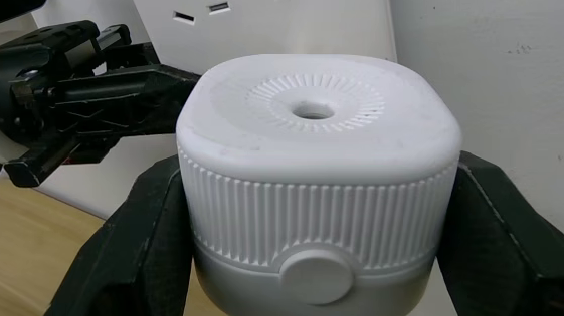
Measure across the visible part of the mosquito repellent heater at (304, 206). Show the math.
Physical size ≈ 4.9 cm
Endpoints: (188, 206), (447, 206)
Size in the image = 447 - 188 = 259 px
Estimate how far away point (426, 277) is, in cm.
8.0
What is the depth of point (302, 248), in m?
0.068
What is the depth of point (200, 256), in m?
0.079
